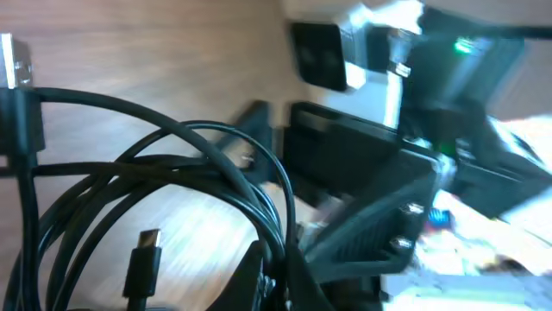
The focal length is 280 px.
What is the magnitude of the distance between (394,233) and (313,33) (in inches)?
4.45

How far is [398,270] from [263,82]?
0.444 meters

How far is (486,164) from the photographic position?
20.8cm

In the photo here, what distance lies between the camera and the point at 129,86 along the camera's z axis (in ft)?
0.858

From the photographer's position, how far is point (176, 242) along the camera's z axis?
281 millimetres

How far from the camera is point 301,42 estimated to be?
161mm

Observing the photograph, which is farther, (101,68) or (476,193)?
(101,68)

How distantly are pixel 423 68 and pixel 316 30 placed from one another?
92mm

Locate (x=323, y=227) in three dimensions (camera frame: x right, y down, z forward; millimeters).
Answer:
(20, 30, 120)

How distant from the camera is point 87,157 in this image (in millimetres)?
216

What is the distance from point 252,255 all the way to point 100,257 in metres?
0.190

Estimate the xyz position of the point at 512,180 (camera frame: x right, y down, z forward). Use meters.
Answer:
(0.174, 0.017, 0.204)

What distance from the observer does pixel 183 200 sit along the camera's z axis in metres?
0.299

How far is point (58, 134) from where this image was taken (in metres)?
0.200

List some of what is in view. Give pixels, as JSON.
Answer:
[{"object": "smaller dark plug", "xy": [141, 258]}]

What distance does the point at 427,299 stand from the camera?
0.341 metres

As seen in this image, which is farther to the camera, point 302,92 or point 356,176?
point 302,92
